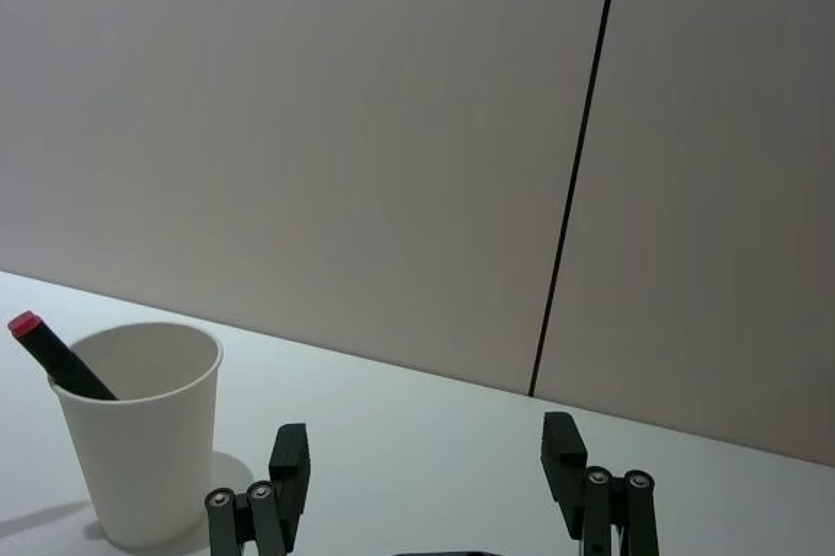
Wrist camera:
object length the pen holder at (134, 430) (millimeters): 129
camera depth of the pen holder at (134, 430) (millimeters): 286
